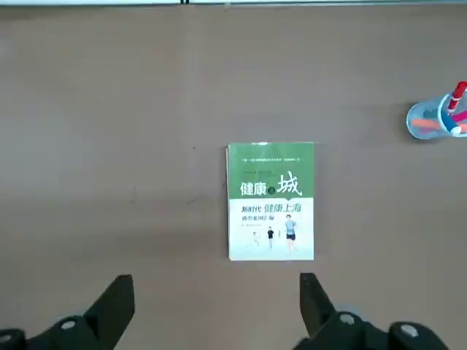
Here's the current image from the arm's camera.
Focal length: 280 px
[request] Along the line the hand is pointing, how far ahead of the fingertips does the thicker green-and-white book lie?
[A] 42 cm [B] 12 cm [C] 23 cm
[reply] [A]
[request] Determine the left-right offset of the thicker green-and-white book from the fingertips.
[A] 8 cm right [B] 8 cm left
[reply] [A]
